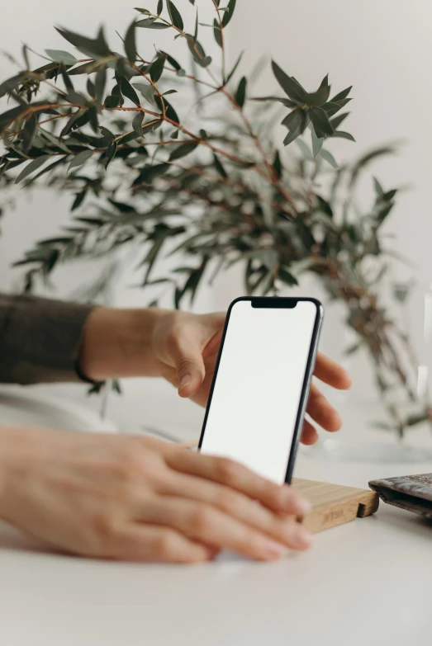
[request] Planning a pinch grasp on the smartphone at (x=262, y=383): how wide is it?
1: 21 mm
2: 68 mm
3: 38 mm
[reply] 2
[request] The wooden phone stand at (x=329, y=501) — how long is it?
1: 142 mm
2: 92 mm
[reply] 1
